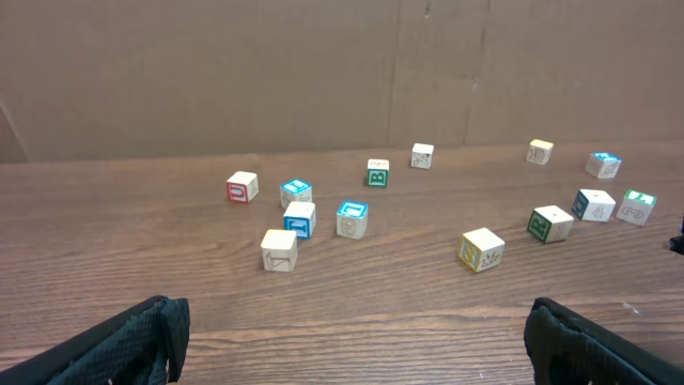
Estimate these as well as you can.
Hand placement for shoving the whitish printed cube at (481, 250) toward the gripper: right or left side of it, from the camera's view?
right
If I nudge the tree-printed cube at (549, 225) horizontally to increase its separation from the gripper, does it move right or left?
right
